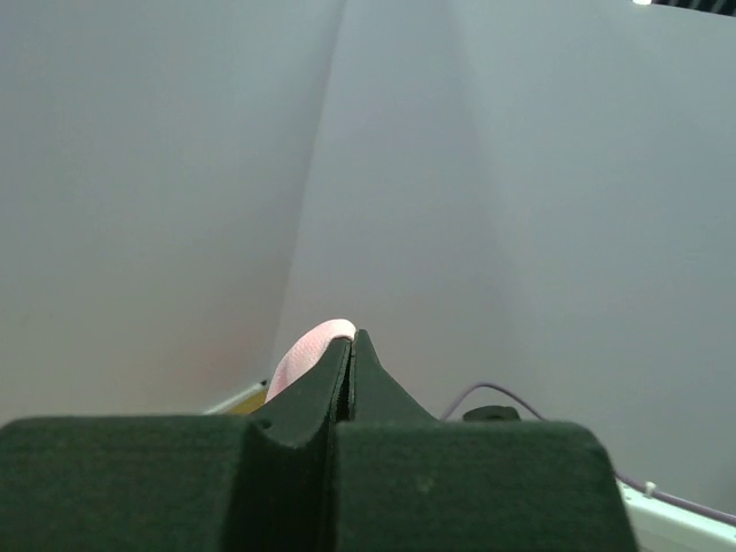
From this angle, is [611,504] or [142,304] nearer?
[611,504]

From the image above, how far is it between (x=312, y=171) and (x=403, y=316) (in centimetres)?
36.6

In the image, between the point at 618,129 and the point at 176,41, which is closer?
the point at 176,41

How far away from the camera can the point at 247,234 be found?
872mm

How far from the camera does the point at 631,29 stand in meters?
0.668

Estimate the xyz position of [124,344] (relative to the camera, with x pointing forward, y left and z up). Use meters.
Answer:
(0.725, 0.399, -0.102)

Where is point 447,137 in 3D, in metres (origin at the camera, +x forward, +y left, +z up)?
(0.826, -0.141, 0.265)

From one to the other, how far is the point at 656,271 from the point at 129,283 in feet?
2.731

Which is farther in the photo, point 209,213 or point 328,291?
point 328,291

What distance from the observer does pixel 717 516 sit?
45.0cm

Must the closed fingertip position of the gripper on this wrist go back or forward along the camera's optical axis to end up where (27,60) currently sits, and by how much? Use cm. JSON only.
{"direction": "forward", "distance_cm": 31.7}

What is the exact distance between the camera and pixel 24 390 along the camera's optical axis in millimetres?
611

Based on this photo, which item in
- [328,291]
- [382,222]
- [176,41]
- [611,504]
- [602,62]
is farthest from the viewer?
[328,291]

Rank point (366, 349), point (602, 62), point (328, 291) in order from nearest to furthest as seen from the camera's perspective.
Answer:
point (366, 349), point (602, 62), point (328, 291)

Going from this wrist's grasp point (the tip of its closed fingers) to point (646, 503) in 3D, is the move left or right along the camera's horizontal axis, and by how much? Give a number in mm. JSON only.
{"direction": "right", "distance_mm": 299}

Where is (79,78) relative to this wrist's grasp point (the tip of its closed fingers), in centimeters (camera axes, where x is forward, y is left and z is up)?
(36.4, 32.9, 25.2)

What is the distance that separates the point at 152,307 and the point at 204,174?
23.6cm

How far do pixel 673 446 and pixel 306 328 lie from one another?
754mm

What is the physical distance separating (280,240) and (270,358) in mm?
332

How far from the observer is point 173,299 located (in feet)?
2.546

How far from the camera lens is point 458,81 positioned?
794 mm

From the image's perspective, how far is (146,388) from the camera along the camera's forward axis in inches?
31.77

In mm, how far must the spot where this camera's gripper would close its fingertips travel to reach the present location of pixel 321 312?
893

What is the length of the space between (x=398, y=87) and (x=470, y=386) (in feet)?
1.945

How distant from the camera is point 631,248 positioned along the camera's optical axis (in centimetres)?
72.9

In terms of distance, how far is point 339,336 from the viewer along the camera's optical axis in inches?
5.44

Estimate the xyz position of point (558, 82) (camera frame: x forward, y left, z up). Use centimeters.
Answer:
(72.6, -30.5, 32.4)
